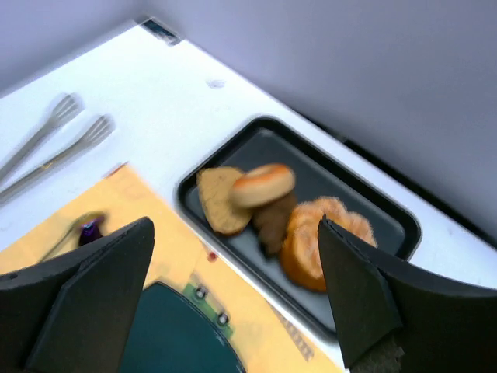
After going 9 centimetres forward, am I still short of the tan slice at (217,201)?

Yes.

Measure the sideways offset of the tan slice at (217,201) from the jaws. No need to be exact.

Best guess: 0.04 metres left.

